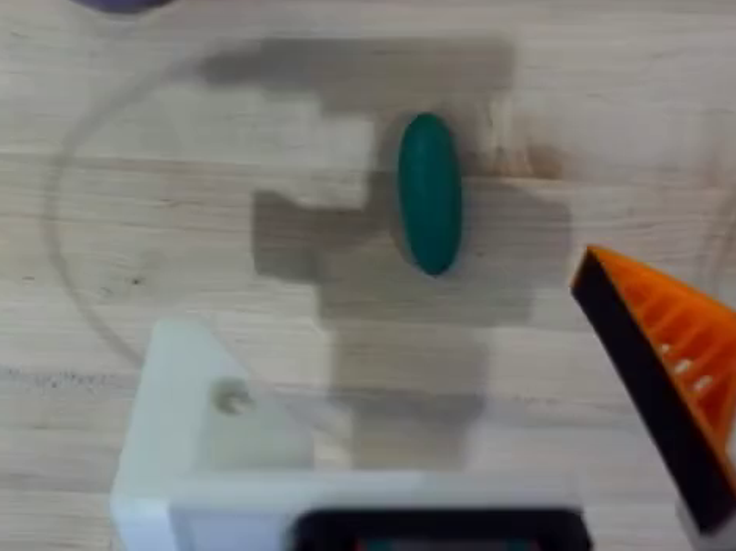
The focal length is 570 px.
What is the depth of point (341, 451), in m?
0.364
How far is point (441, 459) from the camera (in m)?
0.361
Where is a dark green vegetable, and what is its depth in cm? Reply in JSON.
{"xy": [427, 159], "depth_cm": 30.4}
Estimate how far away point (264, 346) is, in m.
0.357
